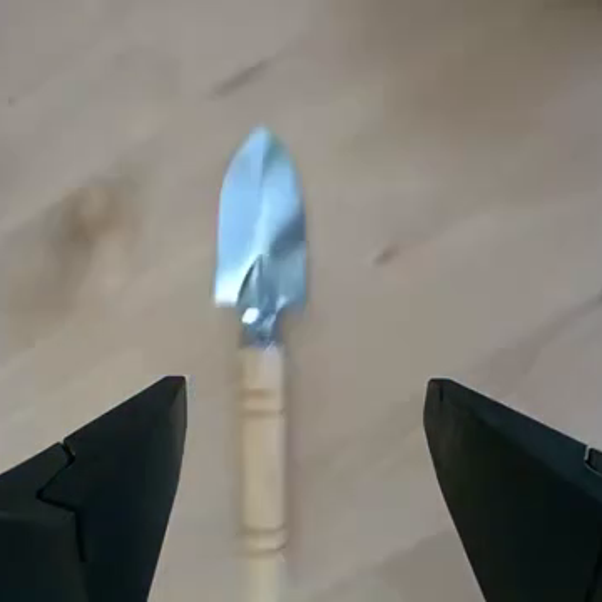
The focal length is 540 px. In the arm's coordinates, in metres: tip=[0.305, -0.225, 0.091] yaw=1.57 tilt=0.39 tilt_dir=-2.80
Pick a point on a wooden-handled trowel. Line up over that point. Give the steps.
Wooden-handled trowel: at (258, 336)
Where the gripper would land: (317, 360)
Error right in the image ≈ -0.021 m
Error up in the image ≈ 0.009 m
Image right, in the arm's axes = (cos(yaw), sin(yaw)) = (cos(1.57), sin(1.57)) = (0.001, 1.000)
Image up, in the arm's axes = (-sin(yaw), cos(yaw)) = (-1.000, 0.001)
Move = error right × image right + error up × image up = -0.021 × (0.001, 1.000) + 0.009 × (-1.000, 0.001) = (-0.009, -0.021) m
Target = tip + move = (0.305, -0.225) + (-0.009, -0.021) = (0.296, -0.246) m
Length of the move = √((-0.009)² + (-0.021)²) = 0.023 m
Lined up to begin with (within 0.02 m)? 0.023 ≥ 0.02, so no
